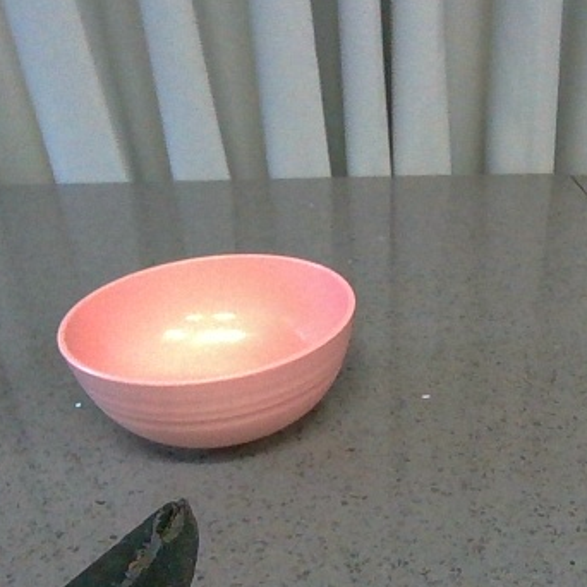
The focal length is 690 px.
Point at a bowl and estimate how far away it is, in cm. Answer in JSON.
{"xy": [210, 347], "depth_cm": 38.6}
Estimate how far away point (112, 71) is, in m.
0.672
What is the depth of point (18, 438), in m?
0.327
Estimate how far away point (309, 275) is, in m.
0.364
